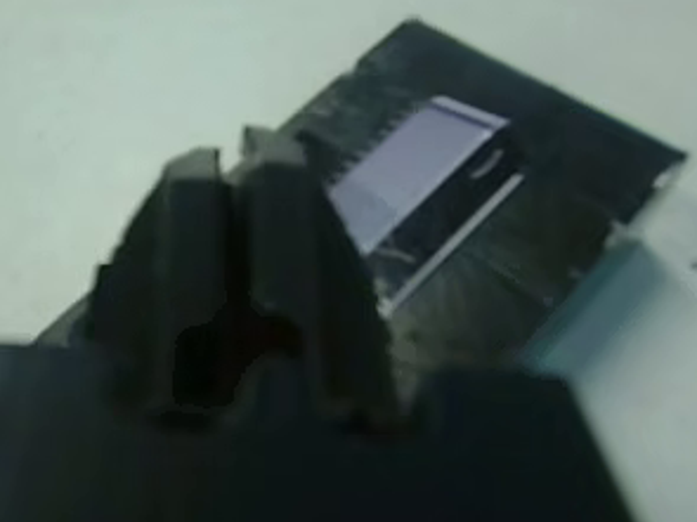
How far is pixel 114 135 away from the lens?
142mm

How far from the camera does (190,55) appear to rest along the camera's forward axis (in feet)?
0.50

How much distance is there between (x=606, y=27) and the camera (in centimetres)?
15.8

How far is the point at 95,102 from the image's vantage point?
14.5cm

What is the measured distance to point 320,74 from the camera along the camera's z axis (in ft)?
0.49

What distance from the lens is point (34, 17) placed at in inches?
6.18

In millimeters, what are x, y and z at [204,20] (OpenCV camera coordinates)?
(-33, -56, 157)

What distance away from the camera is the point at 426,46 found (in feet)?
0.41

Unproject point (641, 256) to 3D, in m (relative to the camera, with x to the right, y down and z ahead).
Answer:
(0.050, -0.001, 0.131)

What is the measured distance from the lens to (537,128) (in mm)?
117

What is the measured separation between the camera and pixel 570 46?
155mm
